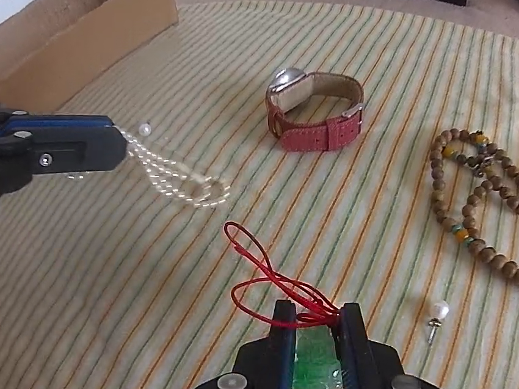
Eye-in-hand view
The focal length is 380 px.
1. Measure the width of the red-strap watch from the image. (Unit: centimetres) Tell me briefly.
Around 5.3 centimeters across.
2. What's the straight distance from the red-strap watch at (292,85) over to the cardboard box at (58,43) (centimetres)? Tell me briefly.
They're about 19.8 centimeters apart.
